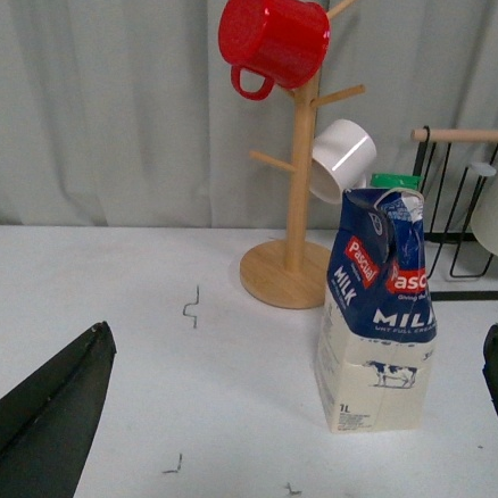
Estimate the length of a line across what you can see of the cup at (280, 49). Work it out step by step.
Real span ≈ 9.0 cm
Edges: (218, 28), (320, 64)
Span in the image = √((320 − 218)² + (64 − 28)²) = 108 px
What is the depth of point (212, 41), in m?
0.47
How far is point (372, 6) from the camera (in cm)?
44.8
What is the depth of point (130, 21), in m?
0.46
